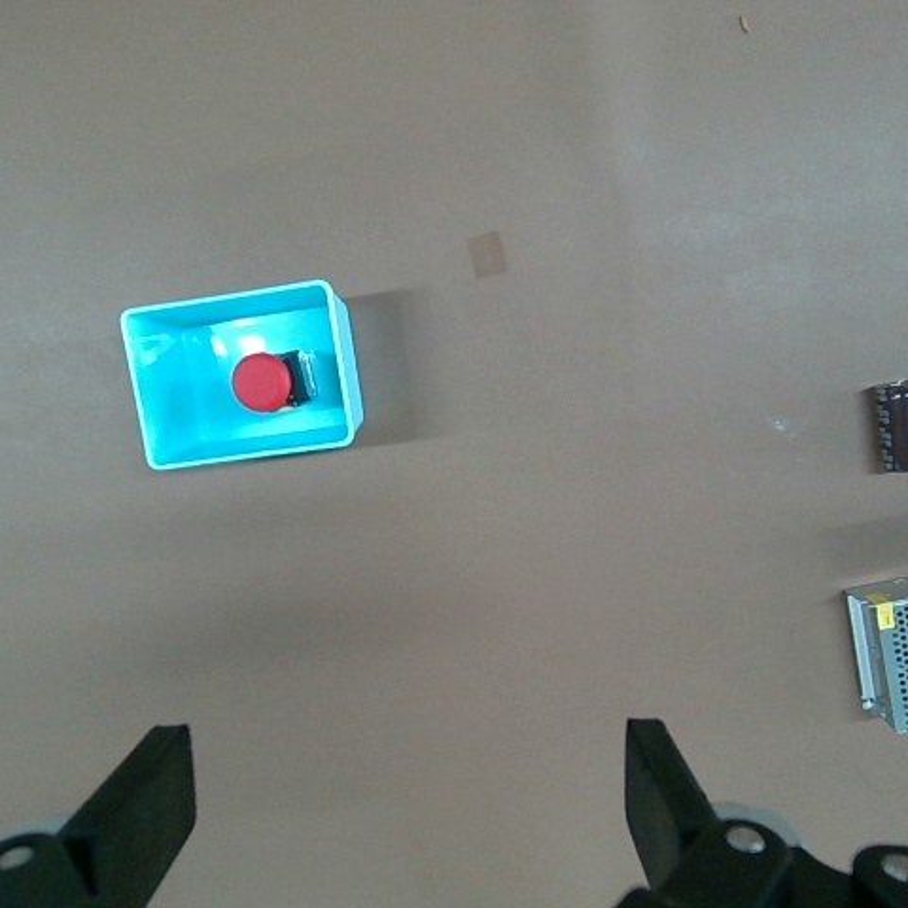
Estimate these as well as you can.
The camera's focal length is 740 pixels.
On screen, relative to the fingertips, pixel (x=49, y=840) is lower.
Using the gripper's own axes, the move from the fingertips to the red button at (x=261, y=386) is 12 centimeters to the left, 8 centimeters up and 33 centimeters forward.
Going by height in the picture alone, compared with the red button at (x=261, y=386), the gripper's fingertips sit lower.
